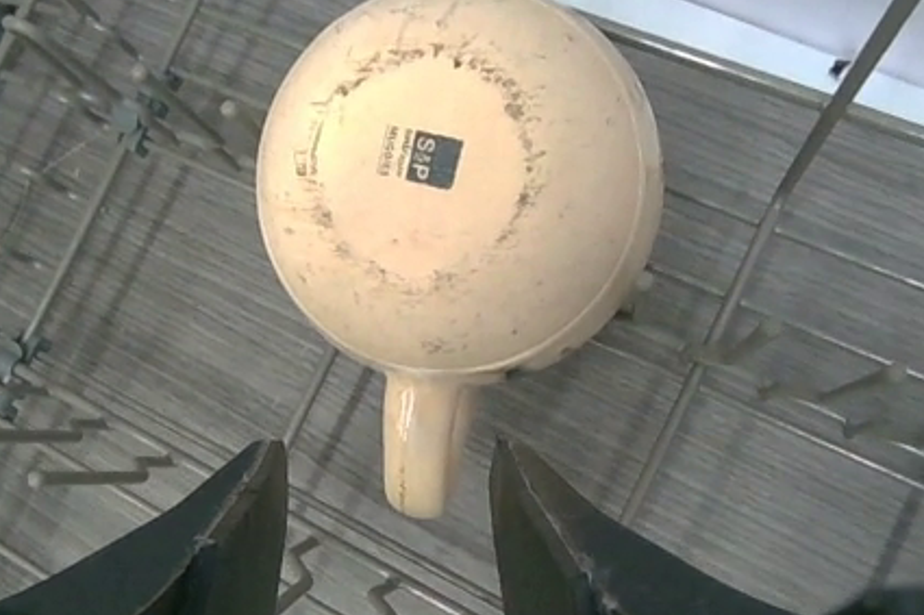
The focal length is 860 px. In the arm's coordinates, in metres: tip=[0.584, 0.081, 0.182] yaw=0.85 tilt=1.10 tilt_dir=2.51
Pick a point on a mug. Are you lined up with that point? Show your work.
Mug: pixel (462, 157)
Where the gripper would land, going straight down: (439, 487)
Error right in the image ≈ 0.013 m
Error up in the image ≈ 0.064 m
Image right, in the arm's axes = (cos(yaw), sin(yaw)) = (cos(0.85), sin(0.85)) = (0.660, 0.751)
Image up, in the arm's axes = (-sin(yaw), cos(yaw)) = (-0.751, 0.660)
Move = error right × image right + error up × image up = 0.013 × (0.660, 0.751) + 0.064 × (-0.751, 0.660) = (-0.039, 0.052) m
Goal = tip + move = (0.584, 0.081) + (-0.039, 0.052) = (0.545, 0.133) m
Length of the move = √((-0.039)² + 0.052²) = 0.065 m
Lined up (within 0.02 m)? 0.065 ≥ 0.02, so no
